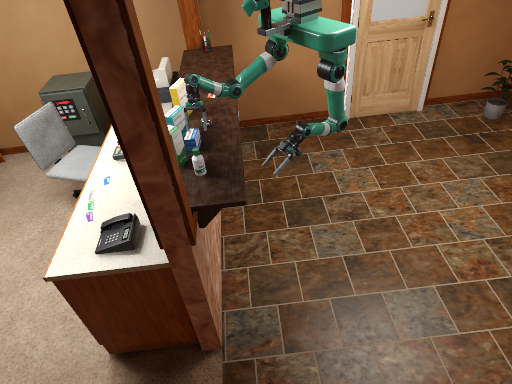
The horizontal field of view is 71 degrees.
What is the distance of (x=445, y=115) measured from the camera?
4046 millimetres

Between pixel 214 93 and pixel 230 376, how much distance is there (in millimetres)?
1594

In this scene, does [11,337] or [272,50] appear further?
[11,337]

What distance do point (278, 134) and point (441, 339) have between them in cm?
257.7

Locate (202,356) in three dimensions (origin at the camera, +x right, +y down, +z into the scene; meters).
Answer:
(-0.325, 1.000, 2.191)

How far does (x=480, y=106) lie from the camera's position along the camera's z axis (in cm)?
413.0

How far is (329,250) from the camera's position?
2728 millimetres

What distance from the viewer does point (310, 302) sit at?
240.7 cm

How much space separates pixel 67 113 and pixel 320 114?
2671 mm

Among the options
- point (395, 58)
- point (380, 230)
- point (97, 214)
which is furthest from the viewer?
point (395, 58)

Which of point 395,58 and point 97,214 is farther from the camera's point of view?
point 395,58

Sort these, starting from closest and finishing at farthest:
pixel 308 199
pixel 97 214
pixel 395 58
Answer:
pixel 97 214
pixel 308 199
pixel 395 58

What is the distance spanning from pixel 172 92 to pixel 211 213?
799 millimetres

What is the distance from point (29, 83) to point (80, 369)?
9.705ft

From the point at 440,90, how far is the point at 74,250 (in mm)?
4095

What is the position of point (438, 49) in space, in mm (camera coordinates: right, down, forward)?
(1931, -1508, 3814)

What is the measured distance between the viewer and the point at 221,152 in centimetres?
192.9

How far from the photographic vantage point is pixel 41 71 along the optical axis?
11.968 ft

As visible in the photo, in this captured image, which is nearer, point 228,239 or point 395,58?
point 228,239

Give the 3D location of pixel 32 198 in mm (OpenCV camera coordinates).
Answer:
(-2190, 64, 3533)

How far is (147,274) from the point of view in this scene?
1.78 metres

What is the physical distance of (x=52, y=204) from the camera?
3.44 m

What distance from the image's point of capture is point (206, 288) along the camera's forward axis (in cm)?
189.6
